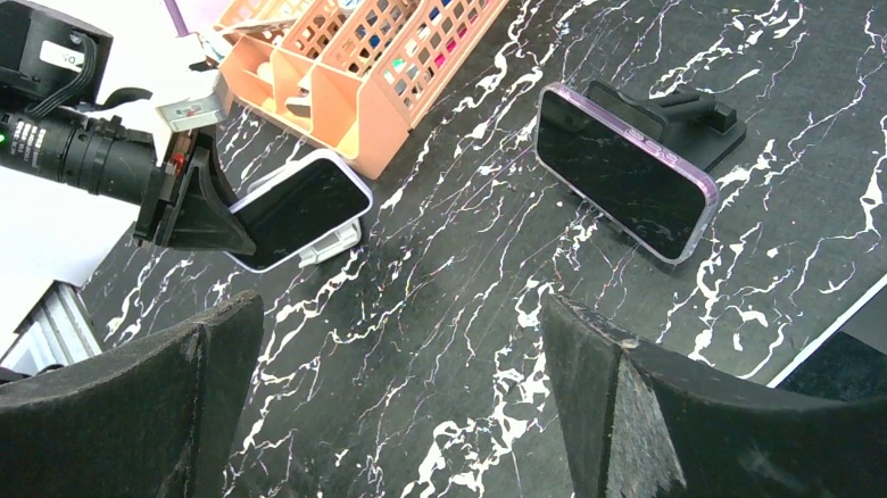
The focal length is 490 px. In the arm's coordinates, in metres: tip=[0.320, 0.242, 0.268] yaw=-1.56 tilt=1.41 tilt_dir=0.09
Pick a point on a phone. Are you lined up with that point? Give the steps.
Phone: at (654, 193)
Where the gripper would land if it went straight down: (571, 424)
Gap right in the image ≈ 0.088 m
Gap up in the image ≈ 0.127 m
Image right, in the arm's axes = (cos(yaw), sin(yaw)) = (cos(-1.56), sin(-1.56)) = (0.011, -1.000)
Image up, in the arm's axes = (-sin(yaw), cos(yaw)) = (1.000, 0.011)
Move = gap right × image right + gap up × image up = 0.088 × (0.011, -1.000) + 0.127 × (1.000, 0.011) = (0.128, -0.087) m
New position = tip + move = (0.320, 0.242) + (0.128, -0.087) = (0.448, 0.155) m
Distance to move = √(0.128² + (-0.087)²) = 0.155 m
Lined up (within 0.02 m)? 0.155 ≥ 0.02, so no
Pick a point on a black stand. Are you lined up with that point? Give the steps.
Black stand: at (704, 142)
Where the gripper would land if it went straight down: (571, 424)
Gap right in the image ≈ 0.136 m
Gap up in the image ≈ 0.195 m
Image right, in the arm's axes = (cos(yaw), sin(yaw)) = (cos(-1.56), sin(-1.56)) = (0.011, -1.000)
Image up, in the arm's axes = (-sin(yaw), cos(yaw)) = (1.000, 0.011)
Move = gap right × image right + gap up × image up = 0.136 × (0.011, -1.000) + 0.195 × (1.000, 0.011) = (0.196, -0.134) m
New position = tip + move = (0.320, 0.242) + (0.196, -0.134) = (0.516, 0.108) m
Distance to move = √(0.196² + (-0.134)²) = 0.237 m
Lined up (within 0.02 m)? 0.237 ≥ 0.02, so no
